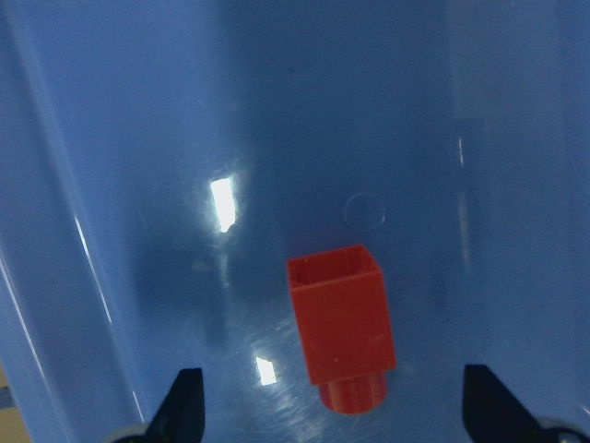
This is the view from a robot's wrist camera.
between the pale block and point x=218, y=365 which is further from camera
pale block not visible
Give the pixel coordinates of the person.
no person visible
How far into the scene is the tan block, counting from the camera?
tan block not visible
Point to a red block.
x=341, y=333
